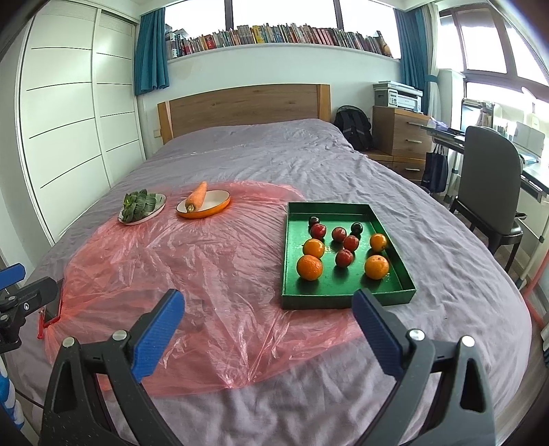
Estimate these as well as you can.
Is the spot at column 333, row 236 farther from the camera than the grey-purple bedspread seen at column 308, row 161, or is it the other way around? grey-purple bedspread seen at column 308, row 161
